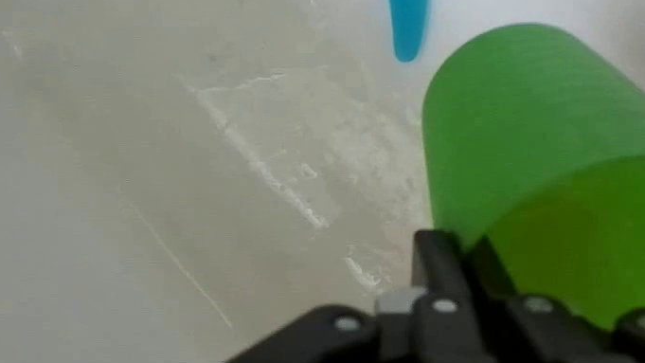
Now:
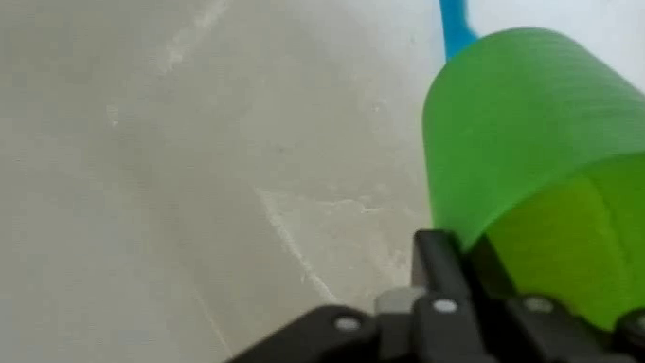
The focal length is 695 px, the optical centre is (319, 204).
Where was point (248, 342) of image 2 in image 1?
[211, 266]
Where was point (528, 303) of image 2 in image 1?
on the gripper
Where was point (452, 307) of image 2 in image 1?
on the gripper
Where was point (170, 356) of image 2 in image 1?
[132, 295]
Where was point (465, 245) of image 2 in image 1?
on the gripper
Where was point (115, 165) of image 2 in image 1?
[29, 97]
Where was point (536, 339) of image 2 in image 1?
on the gripper
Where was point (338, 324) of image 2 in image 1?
on the gripper
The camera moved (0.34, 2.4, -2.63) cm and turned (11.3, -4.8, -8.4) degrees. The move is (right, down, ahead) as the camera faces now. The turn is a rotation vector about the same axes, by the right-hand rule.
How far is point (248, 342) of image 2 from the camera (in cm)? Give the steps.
In image 1: (211, 266)
Lens distortion: small
With the camera's turn undone = (211, 266) rotated by (-11.3, 4.8, 8.4) degrees = (249, 394)
Shift in y = 394 - 342 = 52 px
Pixels from centre = 394 - 204 = 190 px
Depth = (focal length × move down - pixels from centre × move ahead) / shift = (695 × 2.4 - 190 × (-2.63)) / 52 = (1668 - (-499.7)) / 52 = 2167.7 / 52 = 41.7 cm
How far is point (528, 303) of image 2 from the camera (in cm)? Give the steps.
In image 1: it moves with the camera, so can't triangulate
Depth by eye ≈ 12.9 cm
